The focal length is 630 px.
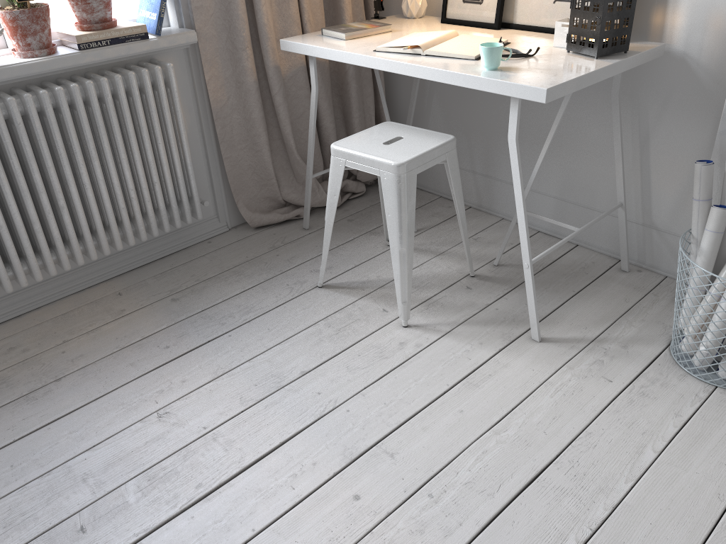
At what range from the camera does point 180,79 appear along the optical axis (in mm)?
2338

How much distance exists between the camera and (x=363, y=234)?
102 inches

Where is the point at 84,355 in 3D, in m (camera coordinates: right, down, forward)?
(-0.88, 0.27, 1.98)

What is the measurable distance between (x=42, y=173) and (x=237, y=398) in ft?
3.35

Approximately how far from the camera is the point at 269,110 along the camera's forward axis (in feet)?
8.32

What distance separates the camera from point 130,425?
5.59 feet

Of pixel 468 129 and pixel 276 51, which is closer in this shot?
pixel 276 51

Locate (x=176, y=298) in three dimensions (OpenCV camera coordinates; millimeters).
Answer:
(-666, 103, 2241)

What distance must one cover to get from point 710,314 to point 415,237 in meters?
1.14

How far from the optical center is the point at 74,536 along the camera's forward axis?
1.41m

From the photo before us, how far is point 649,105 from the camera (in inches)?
80.6

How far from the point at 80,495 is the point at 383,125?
1.42m

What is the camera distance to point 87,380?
1.87 meters

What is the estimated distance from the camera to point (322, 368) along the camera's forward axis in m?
1.87

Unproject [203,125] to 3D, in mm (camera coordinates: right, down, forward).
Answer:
(-620, -564, 2448)

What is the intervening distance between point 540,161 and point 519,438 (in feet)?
2.96

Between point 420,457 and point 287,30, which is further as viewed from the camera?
point 287,30

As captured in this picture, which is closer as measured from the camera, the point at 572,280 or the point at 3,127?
the point at 3,127

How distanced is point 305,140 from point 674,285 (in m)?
1.52

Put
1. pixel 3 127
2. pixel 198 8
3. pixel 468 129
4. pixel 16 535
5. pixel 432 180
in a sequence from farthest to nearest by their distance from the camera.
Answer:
pixel 432 180 > pixel 468 129 > pixel 198 8 > pixel 3 127 > pixel 16 535

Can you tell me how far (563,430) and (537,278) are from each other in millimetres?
748

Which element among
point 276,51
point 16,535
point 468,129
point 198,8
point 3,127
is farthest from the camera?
point 468,129

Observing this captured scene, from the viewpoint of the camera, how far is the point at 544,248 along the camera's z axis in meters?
2.43
